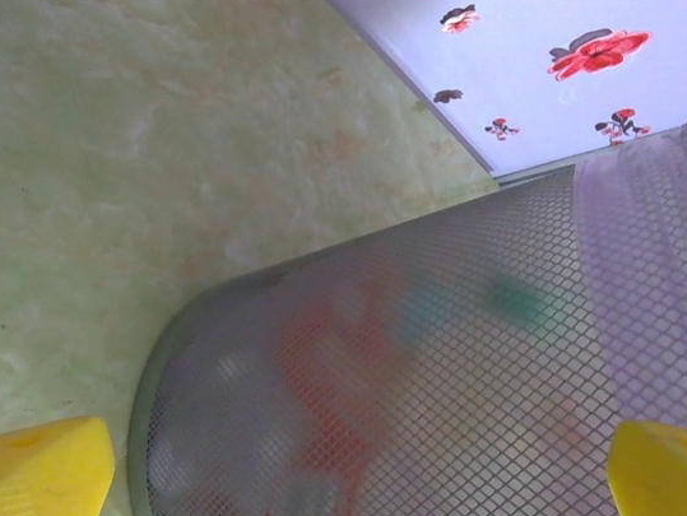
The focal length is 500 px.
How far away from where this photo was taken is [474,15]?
1.881ft

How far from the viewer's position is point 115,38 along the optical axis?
0.30 metres

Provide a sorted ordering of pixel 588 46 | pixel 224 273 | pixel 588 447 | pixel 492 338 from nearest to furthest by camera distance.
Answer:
pixel 588 447, pixel 492 338, pixel 224 273, pixel 588 46

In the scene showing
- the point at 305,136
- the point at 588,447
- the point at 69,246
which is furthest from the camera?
the point at 305,136

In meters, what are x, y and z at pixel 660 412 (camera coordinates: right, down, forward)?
(0.086, 0.042, 0.132)

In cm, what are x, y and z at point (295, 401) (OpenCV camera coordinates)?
(-2.0, 5.9, 20.6)

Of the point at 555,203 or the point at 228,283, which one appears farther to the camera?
the point at 228,283

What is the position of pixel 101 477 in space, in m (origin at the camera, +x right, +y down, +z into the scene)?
(-0.043, 0.039, 0.089)

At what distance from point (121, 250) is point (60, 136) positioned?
6.7 centimetres

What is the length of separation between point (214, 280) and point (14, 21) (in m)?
0.18

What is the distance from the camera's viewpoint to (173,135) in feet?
1.07

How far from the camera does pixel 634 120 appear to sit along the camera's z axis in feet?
2.57

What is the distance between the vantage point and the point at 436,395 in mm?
167

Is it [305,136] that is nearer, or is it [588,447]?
[588,447]

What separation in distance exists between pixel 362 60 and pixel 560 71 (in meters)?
0.29

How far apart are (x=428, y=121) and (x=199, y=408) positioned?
0.56 m

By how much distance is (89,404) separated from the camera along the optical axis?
0.25 m

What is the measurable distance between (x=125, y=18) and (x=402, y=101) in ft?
1.28

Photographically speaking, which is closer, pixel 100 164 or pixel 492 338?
pixel 492 338

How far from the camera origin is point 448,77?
679 millimetres

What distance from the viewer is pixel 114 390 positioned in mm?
264

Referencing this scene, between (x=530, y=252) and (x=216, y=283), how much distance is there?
0.727 ft

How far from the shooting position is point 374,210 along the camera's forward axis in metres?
0.53
